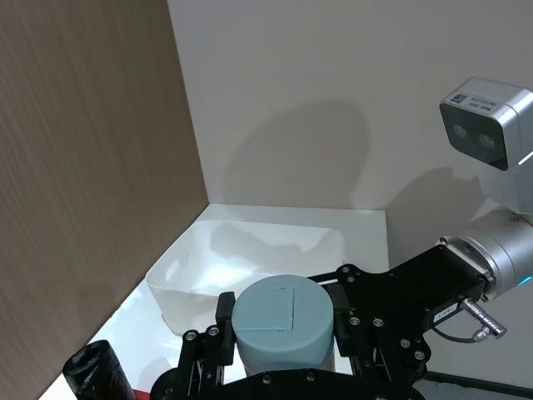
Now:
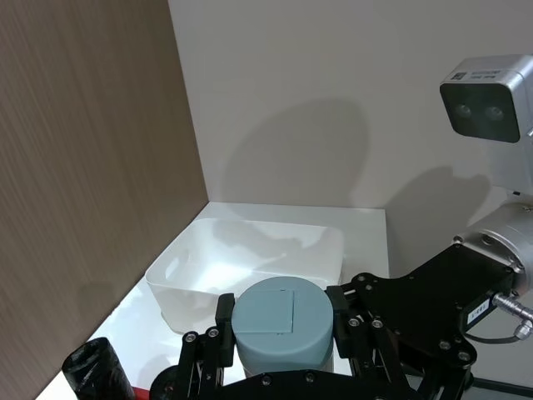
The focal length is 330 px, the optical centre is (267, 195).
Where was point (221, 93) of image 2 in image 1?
[221, 95]
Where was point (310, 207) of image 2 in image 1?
[310, 208]
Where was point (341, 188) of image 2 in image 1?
[340, 190]
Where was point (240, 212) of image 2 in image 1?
[240, 213]
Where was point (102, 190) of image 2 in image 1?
[103, 192]
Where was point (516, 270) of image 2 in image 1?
moved
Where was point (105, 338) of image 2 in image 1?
[105, 341]
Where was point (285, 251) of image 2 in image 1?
[285, 253]
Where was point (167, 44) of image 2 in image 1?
[167, 47]
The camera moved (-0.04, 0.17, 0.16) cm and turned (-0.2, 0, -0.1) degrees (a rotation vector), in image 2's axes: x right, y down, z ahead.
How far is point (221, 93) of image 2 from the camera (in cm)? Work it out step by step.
Match in image 1: (221, 95)
Lens distortion: small
Corrected for the turn = (221, 95) rotated by (0.2, 0, 0.1) degrees = (221, 94)
Shift in y = 94 - 93 = 1 px, too small to triangulate
Depth by eye ≈ 80.9 cm
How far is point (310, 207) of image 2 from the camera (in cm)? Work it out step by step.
Match in image 1: (310, 208)
Lens distortion: small
Corrected for the turn = (310, 208) rotated by (0.2, 0, 0.1) degrees = (310, 207)
Shift in x = 310 - 310 = 0 px, too small to triangulate
Depth by eye ≈ 89.3 cm
